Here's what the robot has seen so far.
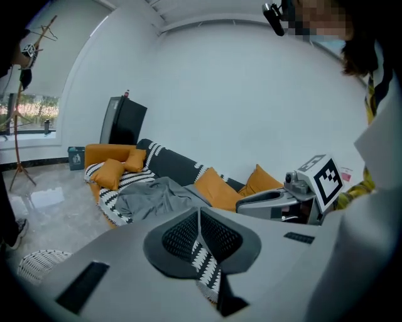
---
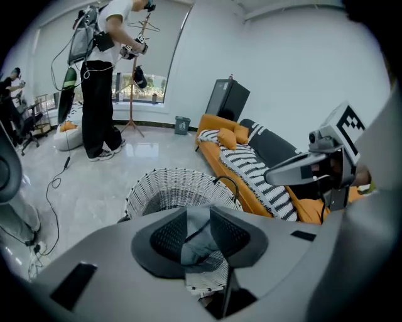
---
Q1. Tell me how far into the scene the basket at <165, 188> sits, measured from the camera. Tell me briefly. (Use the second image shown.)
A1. 448 mm from the camera.

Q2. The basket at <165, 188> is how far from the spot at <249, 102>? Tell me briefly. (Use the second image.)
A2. roughly 1524 mm

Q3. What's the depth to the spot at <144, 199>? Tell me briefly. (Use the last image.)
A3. Close to 335 mm.

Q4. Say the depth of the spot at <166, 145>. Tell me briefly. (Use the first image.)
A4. It's roughly 994 mm from the lens.

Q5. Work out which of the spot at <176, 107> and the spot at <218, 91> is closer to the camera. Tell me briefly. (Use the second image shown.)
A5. the spot at <218, 91>

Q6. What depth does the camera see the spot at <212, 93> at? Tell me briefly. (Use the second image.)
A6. Approximately 1294 mm.

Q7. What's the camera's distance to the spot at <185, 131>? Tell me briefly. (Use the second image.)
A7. The depth is 1643 mm.

